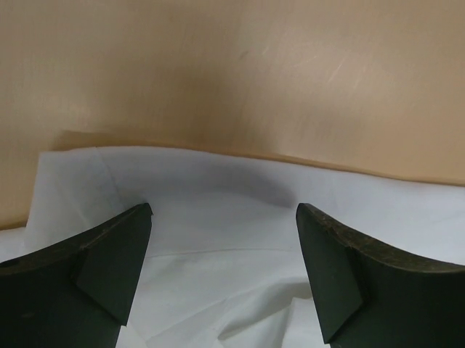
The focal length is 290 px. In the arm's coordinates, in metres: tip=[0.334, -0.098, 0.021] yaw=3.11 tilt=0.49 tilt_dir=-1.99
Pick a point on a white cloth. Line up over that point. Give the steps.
White cloth: pixel (223, 284)
Where the gripper would land: (222, 207)
Error right in the image: about -0.001 m
Error up in the image: about -0.054 m
Image right, in the arm's axes = (cos(yaw), sin(yaw)) = (cos(3.11), sin(3.11)) = (-1.000, 0.032)
Image up, in the arm's axes = (-sin(yaw), cos(yaw)) = (-0.032, -1.000)
Move = error right * image right + error up * image up = -0.001 * (-1.000, 0.032) + (-0.054) * (-0.032, -1.000) = (0.003, 0.054) m
Goal = tip + move = (0.334, -0.098) + (0.003, 0.054) = (0.337, -0.044) m
Distance to move = sqrt(0.003^2 + 0.054^2) = 0.054 m
Lined up before the move (within 0.02 m)? 0.054 >= 0.02, so no
